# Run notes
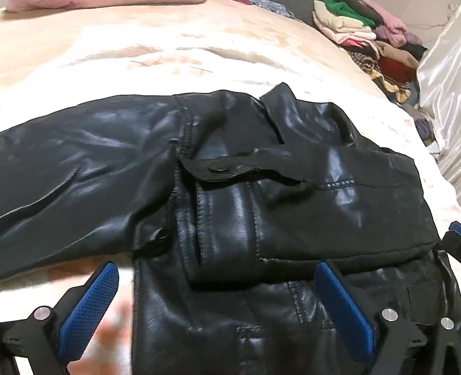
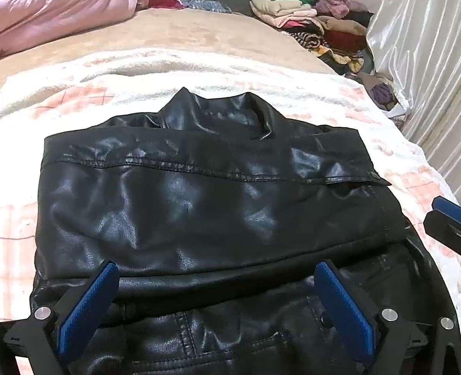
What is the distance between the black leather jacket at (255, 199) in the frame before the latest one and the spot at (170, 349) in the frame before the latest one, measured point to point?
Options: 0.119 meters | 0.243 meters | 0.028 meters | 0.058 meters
0.119 meters
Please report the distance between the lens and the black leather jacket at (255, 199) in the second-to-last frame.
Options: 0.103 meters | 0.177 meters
0.177 meters
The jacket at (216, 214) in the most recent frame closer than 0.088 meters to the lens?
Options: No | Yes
No
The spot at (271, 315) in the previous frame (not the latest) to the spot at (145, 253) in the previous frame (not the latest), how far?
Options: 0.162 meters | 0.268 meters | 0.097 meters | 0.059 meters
0.097 meters
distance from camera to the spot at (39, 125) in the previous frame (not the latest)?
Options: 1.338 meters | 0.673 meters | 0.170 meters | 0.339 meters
0.170 meters
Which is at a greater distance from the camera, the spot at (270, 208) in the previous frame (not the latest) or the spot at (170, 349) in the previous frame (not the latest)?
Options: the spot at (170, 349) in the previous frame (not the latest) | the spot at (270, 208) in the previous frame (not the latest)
the spot at (270, 208) in the previous frame (not the latest)
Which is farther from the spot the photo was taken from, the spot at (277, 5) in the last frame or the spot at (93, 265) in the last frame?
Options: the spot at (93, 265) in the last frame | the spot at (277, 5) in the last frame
the spot at (277, 5) in the last frame
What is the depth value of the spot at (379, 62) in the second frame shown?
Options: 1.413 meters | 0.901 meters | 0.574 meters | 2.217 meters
1.413 meters
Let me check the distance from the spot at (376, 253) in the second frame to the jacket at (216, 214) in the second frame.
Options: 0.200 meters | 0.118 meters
0.200 meters
